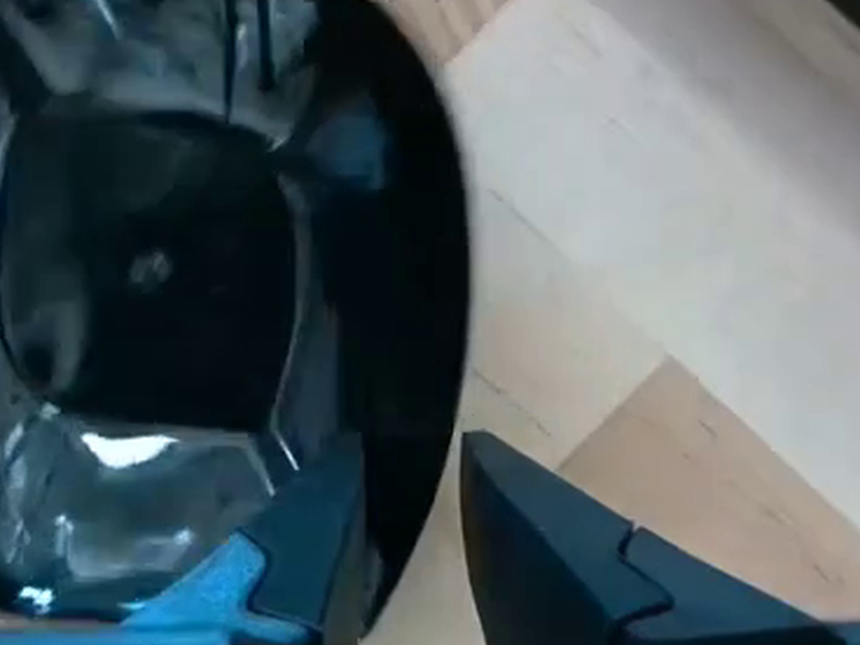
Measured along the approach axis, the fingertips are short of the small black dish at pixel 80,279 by 19 mm.
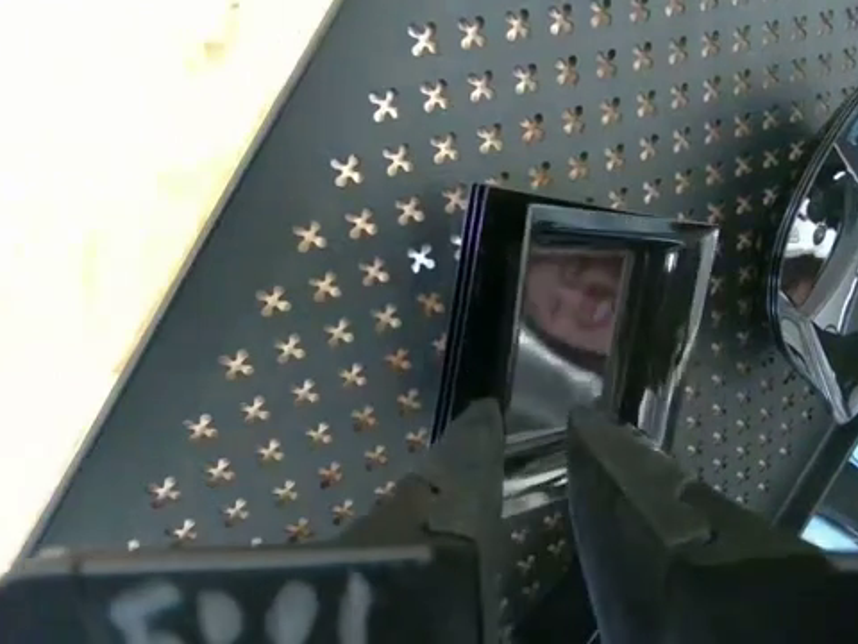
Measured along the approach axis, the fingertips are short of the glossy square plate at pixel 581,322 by 34 mm.
